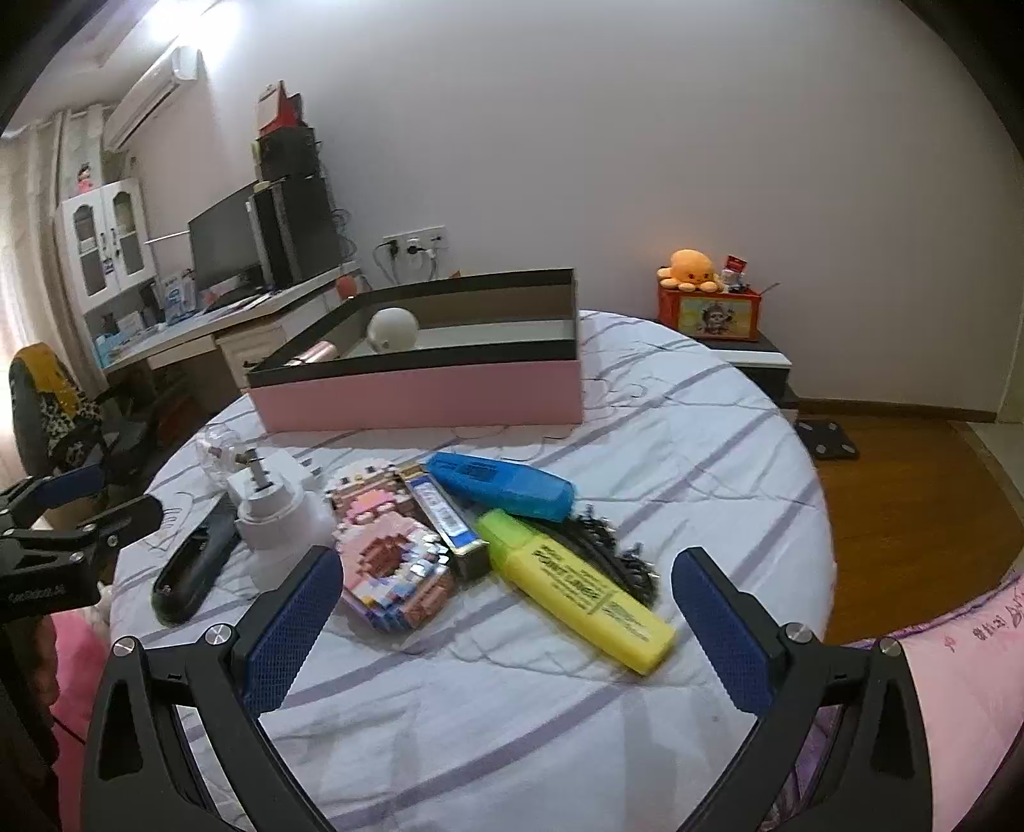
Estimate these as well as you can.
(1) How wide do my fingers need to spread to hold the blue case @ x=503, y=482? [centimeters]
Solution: Approximately 2.6 cm
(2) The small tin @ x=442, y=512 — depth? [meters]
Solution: Approximately 0.186 m
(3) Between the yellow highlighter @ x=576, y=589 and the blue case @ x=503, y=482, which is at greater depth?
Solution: The blue case
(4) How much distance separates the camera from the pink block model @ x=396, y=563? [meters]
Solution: Approximately 0.161 m
